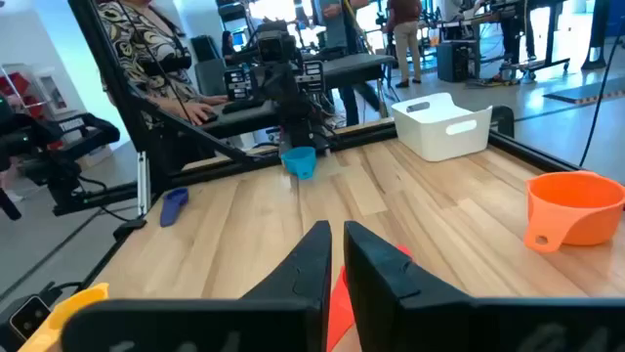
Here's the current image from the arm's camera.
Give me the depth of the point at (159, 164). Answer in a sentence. It's roughly 75.7 cm from the lens.
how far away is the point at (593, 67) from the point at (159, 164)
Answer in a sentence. I'd say 526.1 cm.
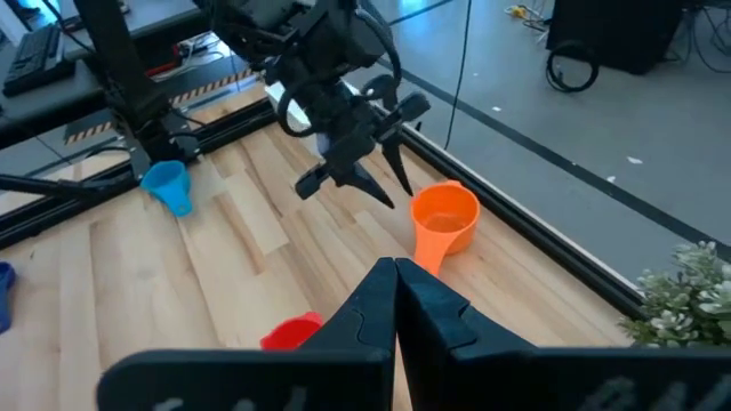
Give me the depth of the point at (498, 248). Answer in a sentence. It's roughly 47.2 cm from the lens.
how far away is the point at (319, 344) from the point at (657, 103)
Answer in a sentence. I'd say 245.1 cm.
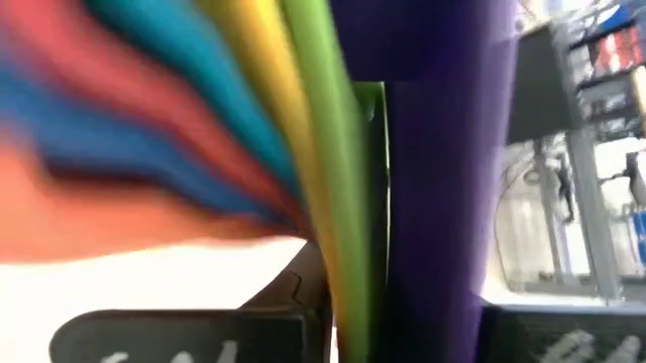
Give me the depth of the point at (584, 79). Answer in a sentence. It's roughly 201.4 cm from the lens.
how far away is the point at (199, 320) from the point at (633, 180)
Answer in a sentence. I'd say 299.5 cm.
